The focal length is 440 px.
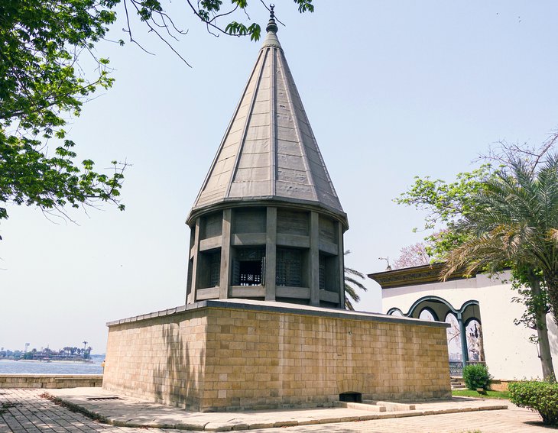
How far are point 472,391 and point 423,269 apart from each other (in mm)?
7881

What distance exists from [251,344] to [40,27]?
1015 centimetres

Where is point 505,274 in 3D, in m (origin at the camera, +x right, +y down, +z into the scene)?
(11.55, 2.96, 22.45)

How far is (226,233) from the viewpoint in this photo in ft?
57.3

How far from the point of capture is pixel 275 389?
43.5 feet

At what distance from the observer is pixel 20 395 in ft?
55.8

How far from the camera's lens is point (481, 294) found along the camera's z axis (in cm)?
2394

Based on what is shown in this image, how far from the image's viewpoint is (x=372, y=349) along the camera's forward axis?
15.9 m

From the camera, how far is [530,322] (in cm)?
2078

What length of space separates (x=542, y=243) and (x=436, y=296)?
1346 centimetres

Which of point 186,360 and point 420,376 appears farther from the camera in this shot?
point 420,376

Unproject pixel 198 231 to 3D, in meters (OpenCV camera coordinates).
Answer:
(-3.46, 0.66, 18.88)

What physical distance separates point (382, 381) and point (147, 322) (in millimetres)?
8886

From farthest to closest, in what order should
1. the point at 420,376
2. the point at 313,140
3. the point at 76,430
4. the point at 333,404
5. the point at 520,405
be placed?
1. the point at 313,140
2. the point at 420,376
3. the point at 333,404
4. the point at 520,405
5. the point at 76,430

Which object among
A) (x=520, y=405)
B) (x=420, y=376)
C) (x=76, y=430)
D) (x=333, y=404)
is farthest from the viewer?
(x=420, y=376)

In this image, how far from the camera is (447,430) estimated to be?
9977mm

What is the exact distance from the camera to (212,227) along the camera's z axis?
61.0ft

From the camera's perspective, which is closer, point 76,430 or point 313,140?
point 76,430

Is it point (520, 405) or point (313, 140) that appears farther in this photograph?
point (313, 140)

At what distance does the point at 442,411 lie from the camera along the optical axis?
1355 cm

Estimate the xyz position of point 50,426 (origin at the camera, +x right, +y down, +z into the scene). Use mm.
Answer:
(-5213, 4787, 10031)

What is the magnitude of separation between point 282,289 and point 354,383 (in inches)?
166

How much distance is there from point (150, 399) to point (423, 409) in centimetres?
896
